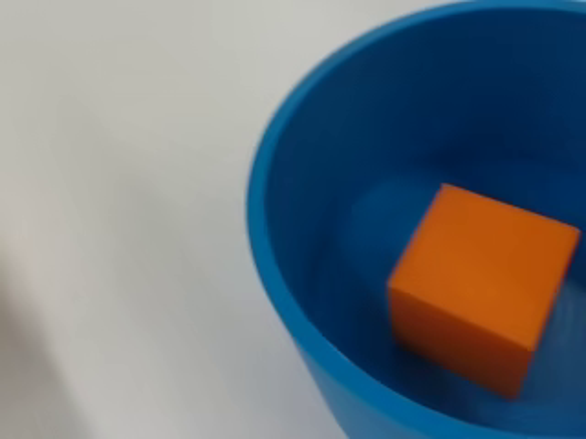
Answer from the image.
[INFO] estimated 3D distance, point (458,90) to the orange cube at (480,284): 4 inches
[INFO] closest between point (458,90) and point (310,21): point (458,90)
[INFO] the orange cube at (480,284) z-depth: 8 inches
[INFO] point (204,306) depth from viewpoint: 11 inches
